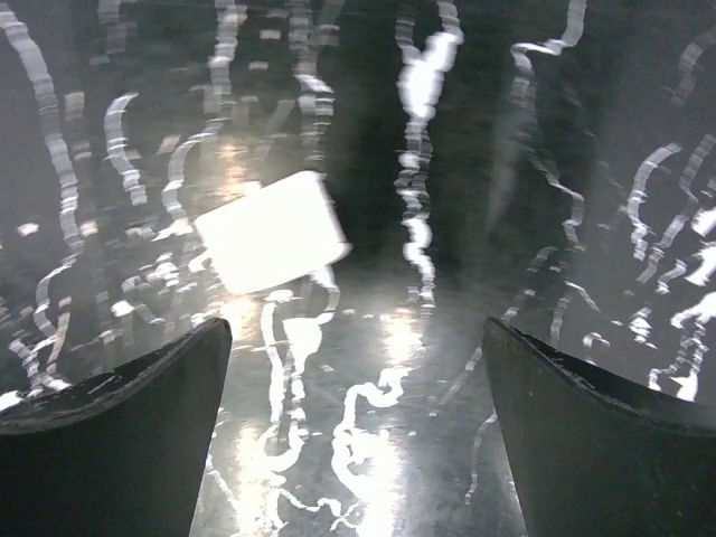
deeper object, pixel (37,365) vs pixel (440,309): pixel (37,365)
camera-to-pixel (382,469) distance (centimeters): 20.8
pixel (37,365) distance from pixel (258,190) (centimeters): 14.3
pixel (401,502) → pixel (115,345) length (centimeters): 15.4
